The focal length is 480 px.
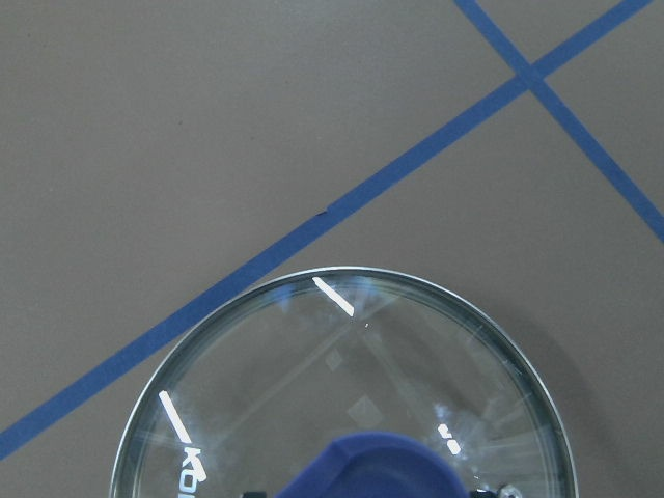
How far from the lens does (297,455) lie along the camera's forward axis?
20.9cm

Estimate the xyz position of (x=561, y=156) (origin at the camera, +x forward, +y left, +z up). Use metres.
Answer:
(0.250, -0.119, 0.049)

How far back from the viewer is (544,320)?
233 millimetres

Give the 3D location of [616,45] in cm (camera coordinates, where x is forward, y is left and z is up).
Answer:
(26.6, -15.8, 11.4)

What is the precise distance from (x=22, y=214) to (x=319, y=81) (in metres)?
0.16

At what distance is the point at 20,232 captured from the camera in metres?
0.23

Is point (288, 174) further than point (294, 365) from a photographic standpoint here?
Yes

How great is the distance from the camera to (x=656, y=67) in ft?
0.87

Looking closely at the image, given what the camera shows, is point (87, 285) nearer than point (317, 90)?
Yes

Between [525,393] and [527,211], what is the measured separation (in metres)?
0.09

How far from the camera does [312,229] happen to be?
235 mm

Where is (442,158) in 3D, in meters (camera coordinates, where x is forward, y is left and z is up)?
(0.246, -0.056, 0.047)

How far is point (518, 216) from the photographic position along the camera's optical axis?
24.3 cm

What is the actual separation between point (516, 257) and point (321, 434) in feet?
0.41

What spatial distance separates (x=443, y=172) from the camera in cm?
24.5

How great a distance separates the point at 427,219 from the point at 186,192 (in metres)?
0.12

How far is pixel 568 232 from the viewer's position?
0.24m

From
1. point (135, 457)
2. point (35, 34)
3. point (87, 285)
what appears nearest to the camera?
point (135, 457)

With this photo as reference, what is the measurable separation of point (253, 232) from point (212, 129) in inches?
2.27

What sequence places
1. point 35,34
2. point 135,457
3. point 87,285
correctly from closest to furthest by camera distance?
point 135,457 → point 87,285 → point 35,34

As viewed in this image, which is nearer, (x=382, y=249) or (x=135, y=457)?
(x=135, y=457)

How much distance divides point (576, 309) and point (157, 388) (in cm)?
19.9

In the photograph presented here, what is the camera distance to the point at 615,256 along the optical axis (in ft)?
0.79
